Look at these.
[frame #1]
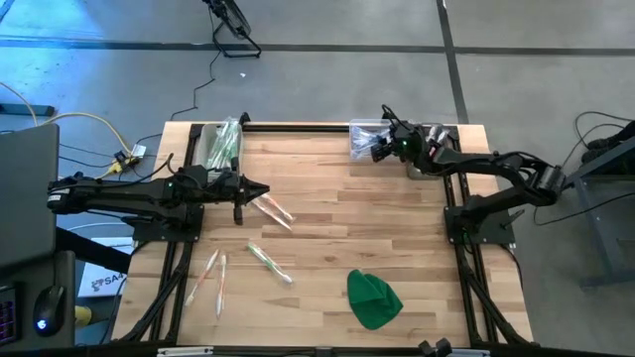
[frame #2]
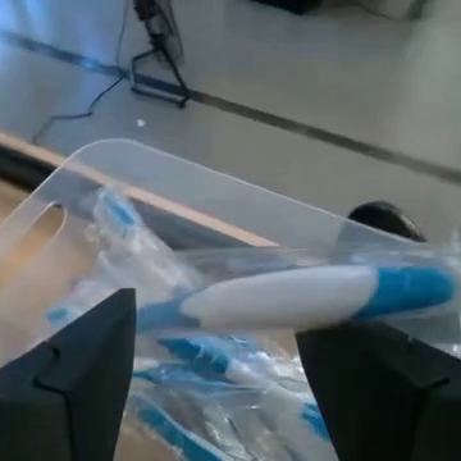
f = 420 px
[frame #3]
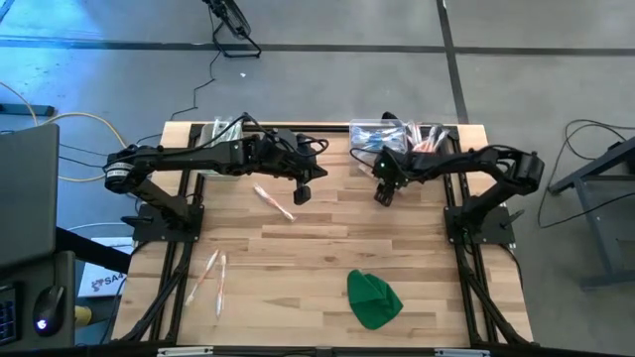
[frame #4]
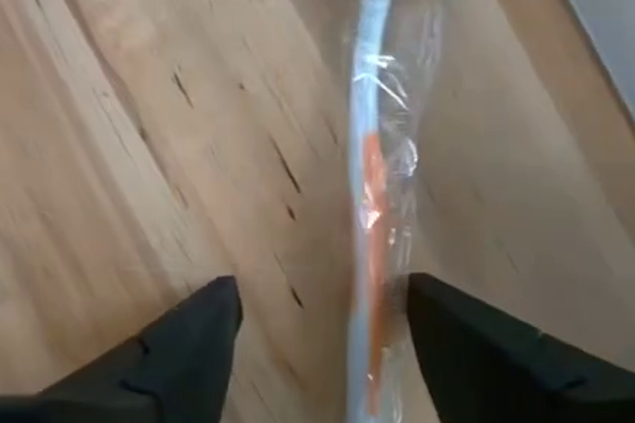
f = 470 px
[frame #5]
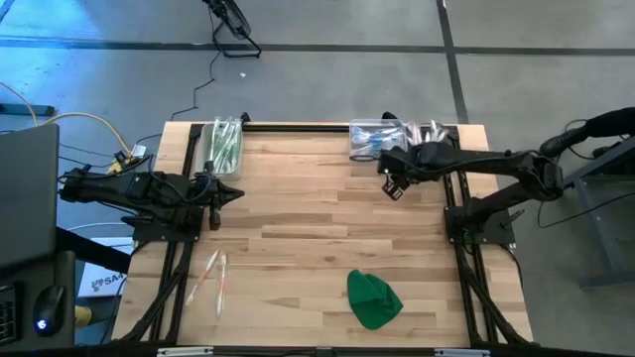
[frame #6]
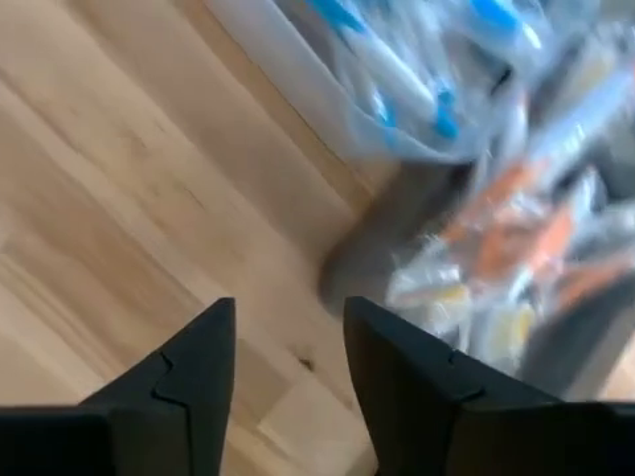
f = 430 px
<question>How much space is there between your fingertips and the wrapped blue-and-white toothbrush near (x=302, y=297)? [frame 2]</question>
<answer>0.034 meters.</answer>
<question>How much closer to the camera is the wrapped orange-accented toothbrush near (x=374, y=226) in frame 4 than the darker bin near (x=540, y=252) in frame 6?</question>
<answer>0.115 meters.</answer>
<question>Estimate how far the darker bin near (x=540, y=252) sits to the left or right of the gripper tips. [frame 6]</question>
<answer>Right 0.129 meters.</answer>
